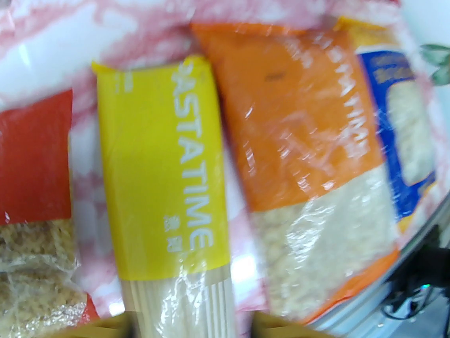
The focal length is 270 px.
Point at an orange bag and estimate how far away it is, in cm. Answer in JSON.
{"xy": [298, 108], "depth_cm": 17.0}
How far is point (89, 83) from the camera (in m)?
0.18
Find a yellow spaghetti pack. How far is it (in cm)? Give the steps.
Position in the image: (161, 136)
Edge pixels: (112, 232), (226, 220)
Size in pixels = sqrt((226 - 112)^2 + (232 - 220)^2) = 115 px
Real size ≈ 7.5 cm
Distance = focal length * real size / size in pixels = 270 * 7.5 / 115 = 17.6 cm
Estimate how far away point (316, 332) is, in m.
0.07
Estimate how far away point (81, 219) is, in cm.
17.5
